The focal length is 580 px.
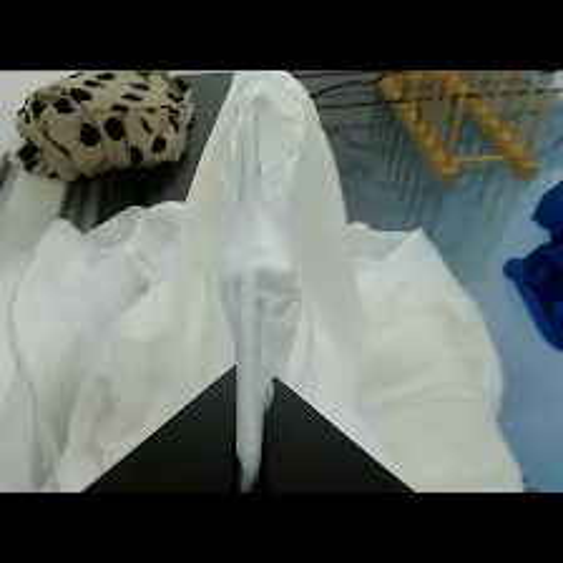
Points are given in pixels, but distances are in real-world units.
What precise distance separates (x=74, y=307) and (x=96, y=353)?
0.081 metres

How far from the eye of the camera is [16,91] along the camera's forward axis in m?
0.955

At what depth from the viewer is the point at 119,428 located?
0.430 metres

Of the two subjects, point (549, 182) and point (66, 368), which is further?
point (549, 182)

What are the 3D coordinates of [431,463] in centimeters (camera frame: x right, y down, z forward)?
(13.3, 10.8, 41.0)

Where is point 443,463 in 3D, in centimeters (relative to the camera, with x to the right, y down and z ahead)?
(14.1, 10.8, 40.9)

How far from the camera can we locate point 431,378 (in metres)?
0.459

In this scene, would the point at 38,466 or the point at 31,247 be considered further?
the point at 31,247

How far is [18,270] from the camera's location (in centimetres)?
61.1

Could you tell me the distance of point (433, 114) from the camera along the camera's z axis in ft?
2.933

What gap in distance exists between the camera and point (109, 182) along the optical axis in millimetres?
764

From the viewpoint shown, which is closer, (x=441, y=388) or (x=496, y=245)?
(x=441, y=388)

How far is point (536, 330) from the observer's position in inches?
21.98

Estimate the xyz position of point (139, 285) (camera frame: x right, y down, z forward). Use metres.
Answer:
(-0.106, -0.027, 0.585)

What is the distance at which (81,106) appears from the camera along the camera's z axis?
723 millimetres

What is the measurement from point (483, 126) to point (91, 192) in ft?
1.908

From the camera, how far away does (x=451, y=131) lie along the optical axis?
2.811ft

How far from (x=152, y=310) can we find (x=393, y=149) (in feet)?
1.629

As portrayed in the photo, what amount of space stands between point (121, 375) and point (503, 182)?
1.904 ft

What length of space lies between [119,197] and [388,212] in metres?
0.342

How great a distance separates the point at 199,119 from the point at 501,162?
44.3 centimetres
